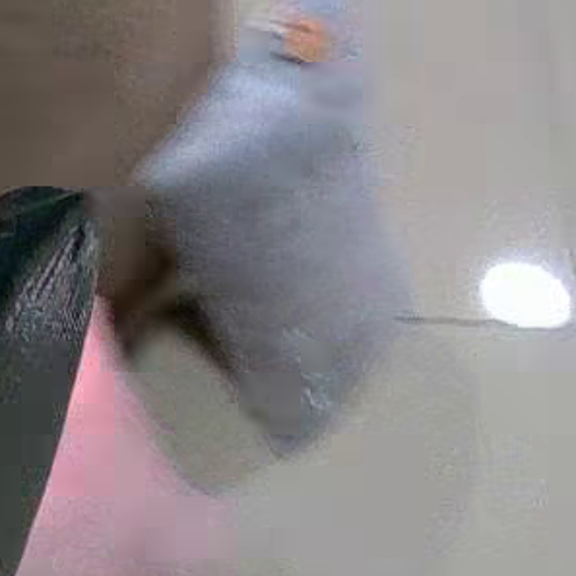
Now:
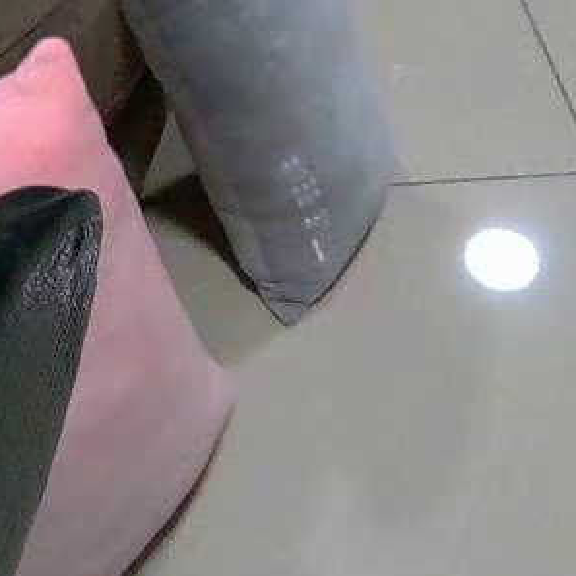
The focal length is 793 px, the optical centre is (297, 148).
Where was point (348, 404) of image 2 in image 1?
[326, 550]
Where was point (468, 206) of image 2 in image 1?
[473, 349]
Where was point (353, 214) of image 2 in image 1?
[354, 366]
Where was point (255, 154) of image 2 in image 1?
[262, 327]
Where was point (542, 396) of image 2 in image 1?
[509, 566]
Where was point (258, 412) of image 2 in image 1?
[244, 547]
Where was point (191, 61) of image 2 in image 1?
[208, 259]
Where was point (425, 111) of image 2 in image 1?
[442, 241]
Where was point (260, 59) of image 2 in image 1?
[274, 259]
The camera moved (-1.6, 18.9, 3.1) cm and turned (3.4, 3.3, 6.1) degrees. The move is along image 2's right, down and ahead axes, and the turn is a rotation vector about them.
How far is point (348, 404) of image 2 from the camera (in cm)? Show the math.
In image 1: (326, 550)
Lens distortion: small
Without the rotation = (326, 550) rotated by (-3.4, -3.3, -6.1) degrees = (327, 607)
Parallax in y = 607 − 404 = 203 px
Pixels from centre = 607 − 148 = 459 px
Depth = (focal length × move down − pixels from centre × move ahead) / parallax = (793 × 18.9 − 459 × 3.1) / 203 = (14987.7 − 1422.9) / 203 = 13564.8 / 203 = 66.8 cm
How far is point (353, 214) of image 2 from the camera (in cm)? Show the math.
In image 1: (354, 366)
Lens distortion: small
Without the rotation = (354, 366) rotated by (-3.4, -3.3, -6.1) degrees = (335, 412)
Parallax in y = 412 − 214 = 198 px
Pixels from centre = 412 − 148 = 264 px
Depth = (focal length × move down − pixels from centre × move ahead) / parallax = (793 × 18.9 − 264 × 3.1) / 198 = (14987.7 − 818.4) / 198 = 14169.3 / 198 = 71.6 cm
